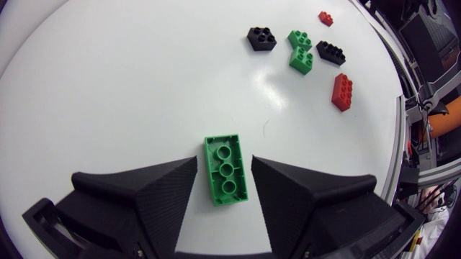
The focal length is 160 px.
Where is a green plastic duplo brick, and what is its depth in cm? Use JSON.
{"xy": [223, 153], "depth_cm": 14.9}
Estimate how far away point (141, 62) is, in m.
0.18
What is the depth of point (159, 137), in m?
0.16
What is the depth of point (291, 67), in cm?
22.5
